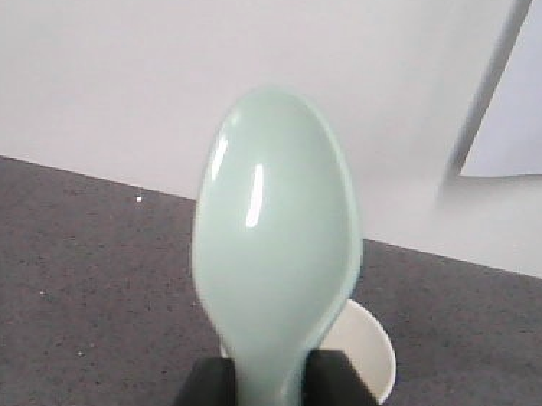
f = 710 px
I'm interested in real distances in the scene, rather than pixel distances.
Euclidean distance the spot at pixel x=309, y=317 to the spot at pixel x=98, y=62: 532 mm
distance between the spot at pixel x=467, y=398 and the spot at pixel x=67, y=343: 283 mm
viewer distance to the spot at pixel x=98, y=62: 612 mm
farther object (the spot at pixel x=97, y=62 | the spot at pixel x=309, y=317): the spot at pixel x=97, y=62
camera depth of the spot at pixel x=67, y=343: 498 mm
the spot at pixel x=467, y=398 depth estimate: 498 mm
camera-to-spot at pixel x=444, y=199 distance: 641 mm
